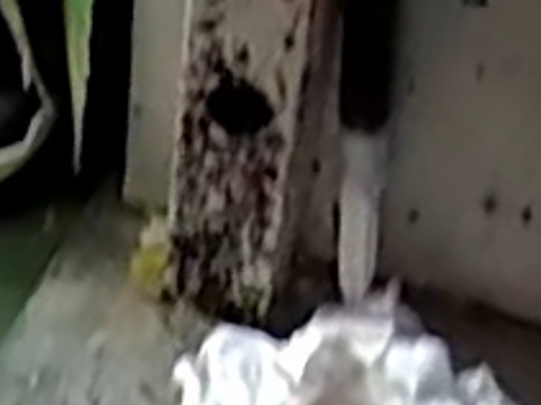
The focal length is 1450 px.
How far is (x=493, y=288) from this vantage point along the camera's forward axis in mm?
528

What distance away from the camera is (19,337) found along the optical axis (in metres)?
0.496

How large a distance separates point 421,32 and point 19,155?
0.180m

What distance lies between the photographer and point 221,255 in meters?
0.501

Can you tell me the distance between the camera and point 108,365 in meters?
0.497

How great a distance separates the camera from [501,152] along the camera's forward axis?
1.604 feet

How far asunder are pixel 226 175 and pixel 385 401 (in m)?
0.088

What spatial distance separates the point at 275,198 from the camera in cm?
48.0

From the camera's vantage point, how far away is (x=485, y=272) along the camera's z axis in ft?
1.722

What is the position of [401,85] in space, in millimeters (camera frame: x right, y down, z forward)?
(42, -38, 480)

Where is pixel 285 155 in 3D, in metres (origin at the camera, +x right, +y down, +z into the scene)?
(0.005, -0.015, 0.466)

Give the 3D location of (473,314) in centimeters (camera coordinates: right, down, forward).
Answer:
(7.1, 3.9, 53.5)

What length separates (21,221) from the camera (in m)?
0.591

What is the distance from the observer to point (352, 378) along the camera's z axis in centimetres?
47.9
